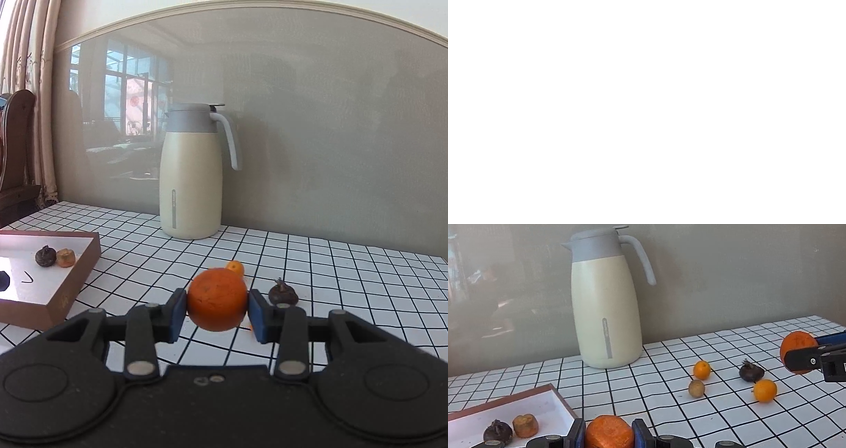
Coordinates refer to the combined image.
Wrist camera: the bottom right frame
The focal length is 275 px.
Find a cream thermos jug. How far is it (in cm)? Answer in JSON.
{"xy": [606, 311], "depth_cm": 50.9}
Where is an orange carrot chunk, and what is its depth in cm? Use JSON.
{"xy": [609, 435], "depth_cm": 13.6}
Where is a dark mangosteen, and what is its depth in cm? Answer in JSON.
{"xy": [498, 432], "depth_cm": 34.0}
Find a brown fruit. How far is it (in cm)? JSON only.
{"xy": [696, 388], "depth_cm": 39.8}
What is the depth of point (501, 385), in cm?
55.4
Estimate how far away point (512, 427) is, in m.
0.39
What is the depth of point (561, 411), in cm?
38.4
